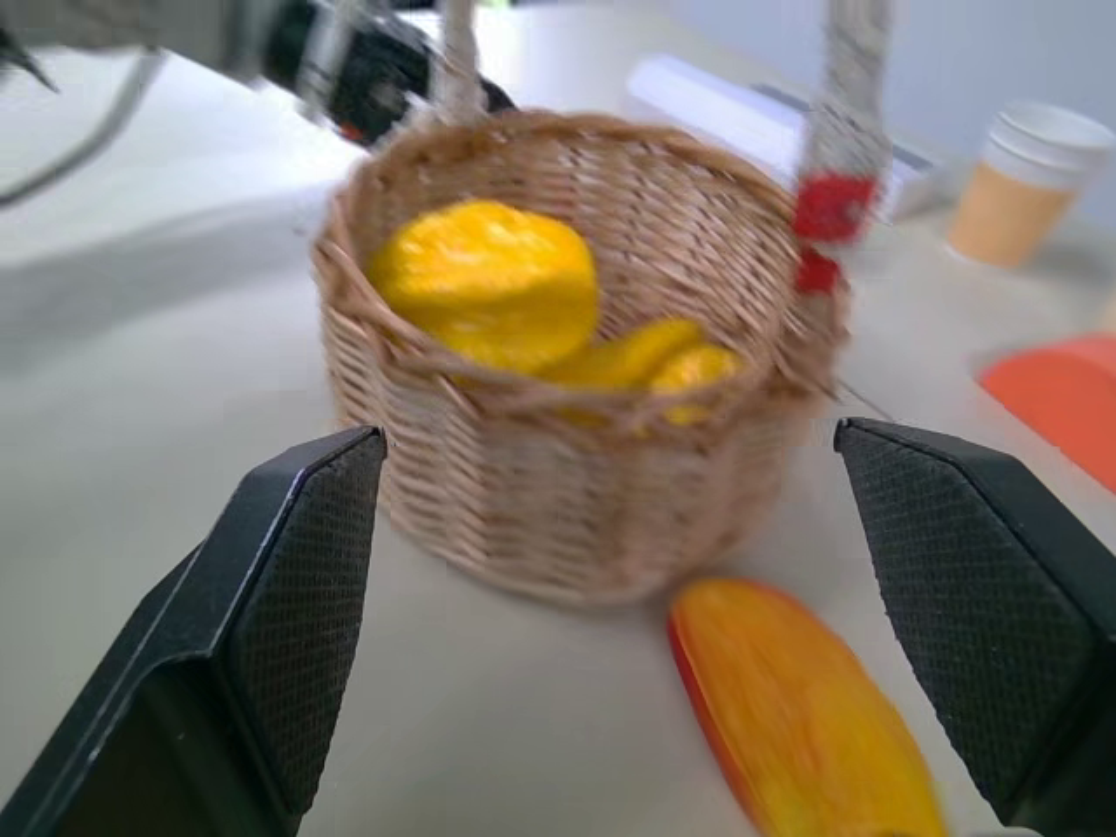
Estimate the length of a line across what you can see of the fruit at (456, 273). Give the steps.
True size ~ 8.6 cm
Edges: (379, 251), (597, 315)
Size in pixels = sqrt((597 - 379)**2 + (315 - 251)**2) = 227 px
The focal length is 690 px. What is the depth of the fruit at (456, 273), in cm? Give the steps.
Depth = focal length * true size / size in pixels = 690 * 8.6 / 227 = 26.1 cm
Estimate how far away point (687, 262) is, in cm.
31.7
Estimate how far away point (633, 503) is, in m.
0.198
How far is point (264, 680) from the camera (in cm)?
6.1
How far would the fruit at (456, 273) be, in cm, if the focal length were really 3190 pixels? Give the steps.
Depth = focal length * true size / size in pixels = 3190 * 8.6 / 227 = 120.9 cm
